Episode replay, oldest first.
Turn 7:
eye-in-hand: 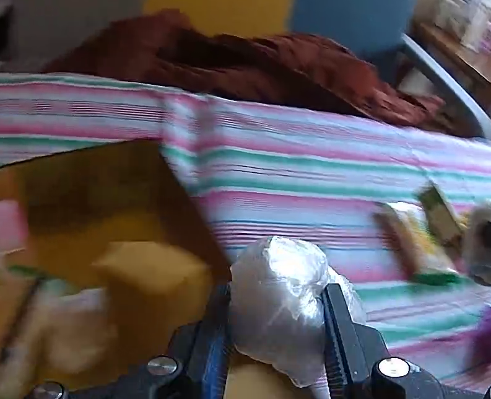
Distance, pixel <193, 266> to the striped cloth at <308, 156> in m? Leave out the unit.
0.28
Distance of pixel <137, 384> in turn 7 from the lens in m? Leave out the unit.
0.07
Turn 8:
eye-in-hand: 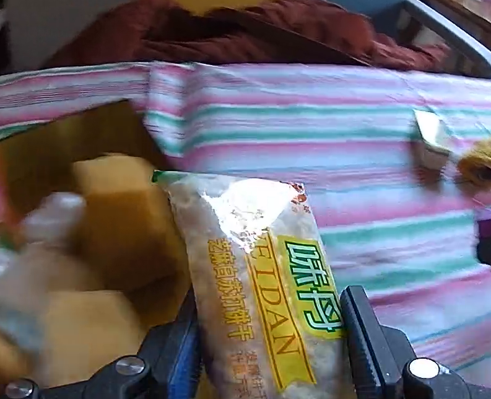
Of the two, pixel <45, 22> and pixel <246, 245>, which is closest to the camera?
pixel <246, 245>
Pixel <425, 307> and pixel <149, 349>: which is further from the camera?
pixel <425, 307>
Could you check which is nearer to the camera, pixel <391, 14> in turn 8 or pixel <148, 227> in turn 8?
pixel <148, 227> in turn 8
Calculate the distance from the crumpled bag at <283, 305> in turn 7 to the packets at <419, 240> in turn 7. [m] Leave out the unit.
0.32
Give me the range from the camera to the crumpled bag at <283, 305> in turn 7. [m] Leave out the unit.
0.11
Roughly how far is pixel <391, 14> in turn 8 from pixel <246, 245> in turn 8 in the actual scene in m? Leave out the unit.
1.10
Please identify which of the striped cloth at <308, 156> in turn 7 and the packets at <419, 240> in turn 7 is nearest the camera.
packets
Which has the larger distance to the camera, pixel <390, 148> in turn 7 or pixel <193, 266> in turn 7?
pixel <390, 148> in turn 7
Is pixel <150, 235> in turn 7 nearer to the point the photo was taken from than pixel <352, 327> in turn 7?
no
